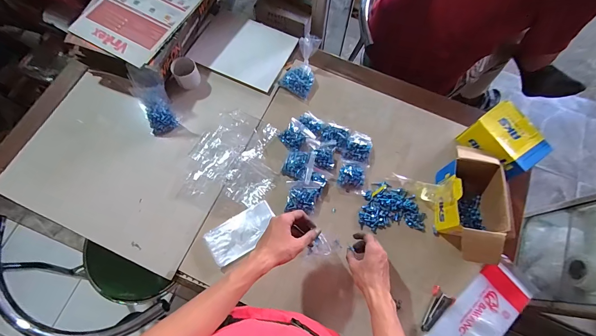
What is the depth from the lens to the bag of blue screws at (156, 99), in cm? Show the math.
Edge pixels: (129, 63), (155, 135)
True span parallel to the image plane ~ 18.0 cm
Apparent span = sqrt((155 - 129)**2 + (135 - 63)**2) = 77 px
Focal length ~ 300 px
Depth = focal length * true span / apparent span = 300 * 18.0 / 77 = 70.1 cm
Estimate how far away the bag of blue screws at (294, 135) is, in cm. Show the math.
Edge pixels: (291, 118), (315, 140)
True span parallel to the image plane ~ 7.8 cm
Apparent span = sqrt((315 - 291)**2 + (140 - 118)**2) = 33 px
Depth = focal length * true span / apparent span = 300 * 7.8 / 33 = 70.9 cm
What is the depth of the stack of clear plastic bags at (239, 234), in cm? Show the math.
Edge pixels: (210, 253), (274, 214)
True span parallel to the image plane ~ 16.4 cm
Apparent span = sqrt((274 - 210)**2 + (253 - 214)**2) = 75 px
Depth = focal length * true span / apparent span = 300 * 16.4 / 75 = 65.6 cm
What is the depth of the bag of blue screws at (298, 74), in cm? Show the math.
Edge pixels: (318, 37), (291, 93)
True span parallel to the image plane ~ 15.9 cm
Apparent span = sqrt((318 - 291)**2 + (93 - 37)**2) = 62 px
Depth = focal length * true span / apparent span = 300 * 15.9 / 62 = 76.9 cm
